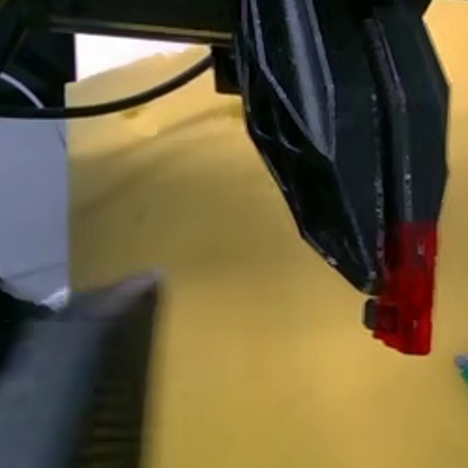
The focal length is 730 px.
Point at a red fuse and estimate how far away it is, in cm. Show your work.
Pixel: (405, 291)
Edges: (397, 350), (405, 221)
Apparent size = sqrt((405 - 397)**2 + (350 - 221)**2) = 129 px
Actual size ~ 1.9 cm
Distance from the camera = focal length * actual size / apparent size = 730 * 1.9 / 129 = 10.8 cm
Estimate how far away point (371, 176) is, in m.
0.11
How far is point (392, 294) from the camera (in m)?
0.10
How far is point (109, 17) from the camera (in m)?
0.15
